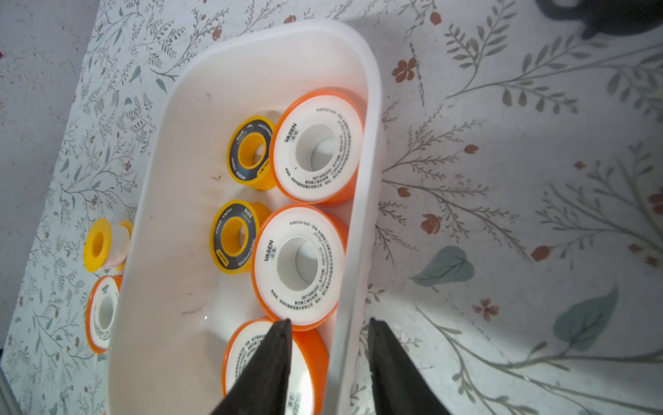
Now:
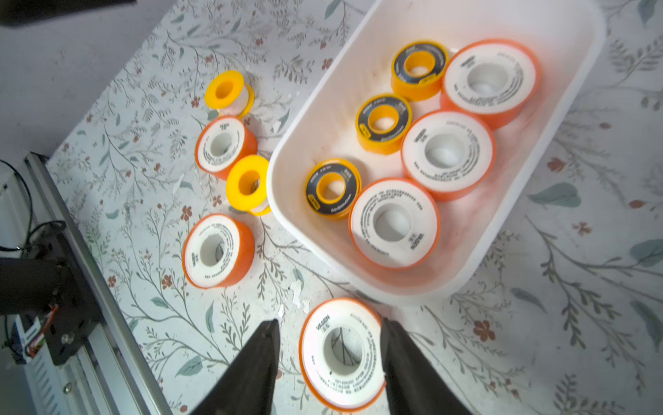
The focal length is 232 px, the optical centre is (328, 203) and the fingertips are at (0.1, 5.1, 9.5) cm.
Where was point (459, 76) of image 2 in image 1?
[288, 156]
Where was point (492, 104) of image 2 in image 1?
[329, 180]
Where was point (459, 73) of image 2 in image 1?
[287, 151]
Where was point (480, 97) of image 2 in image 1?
[314, 176]
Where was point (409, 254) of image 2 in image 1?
out of view
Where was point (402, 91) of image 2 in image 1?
[247, 189]
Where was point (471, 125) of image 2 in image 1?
[314, 218]
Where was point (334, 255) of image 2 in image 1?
out of view
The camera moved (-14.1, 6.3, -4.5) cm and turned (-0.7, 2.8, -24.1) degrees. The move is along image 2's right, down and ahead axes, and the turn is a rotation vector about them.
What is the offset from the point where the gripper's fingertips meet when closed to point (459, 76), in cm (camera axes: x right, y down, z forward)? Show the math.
In image 1: (288, 156)
Lens distortion: small
With the camera's turn undone = (288, 156) rotated by (0.7, -2.8, 24.1) degrees = (300, 138)
Disparity in x = 300 − 459 = -159 px
Pixels from centre = 300 − 328 = -28 px
Depth = (focal length × move right − pixels from centre × move ahead) ÷ disparity = (232 × (-14.1) − (-28) × (-4.5)) ÷ (-159) = (-3271.2 − 126) ÷ (-159) = -3397.2 ÷ (-159) = 21.4 cm
Right of the camera ≈ 12.2 cm
Down from the camera ≈ -10.9 cm
From the fingertips = (right, down, depth) − fingertips = (12.2, -10.9, 21.4) − (0.1, 5.1, 9.5) = (12.1, -16.0, 11.9) cm
Between the fingers? no
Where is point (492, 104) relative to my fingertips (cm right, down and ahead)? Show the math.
In image 1: (329, 180)
Lens distortion: small
With the camera's turn undone = (329, 180) rotated by (0.7, -2.8, 24.1) degrees = (328, 177)
Disparity in x = 328 − 492 = -164 px
Pixels from centre = 328 − 328 = 0 px
Depth = (focal length × move right − pixels from centre × move ahead) ÷ disparity = (232 × (-14.1) − 0 × (-4.5)) ÷ (-164) = (-3271.2 − 0) ÷ (-164) = -3271.2 ÷ (-164) = 19.9 cm
Right of the camera ≈ 14.2 cm
Down from the camera ≈ -7.9 cm
From the fingertips = (right, down, depth) − fingertips = (14.2, -7.9, 19.9) − (0.1, 5.1, 9.5) = (14.1, -13.0, 10.4) cm
Between the fingers? no
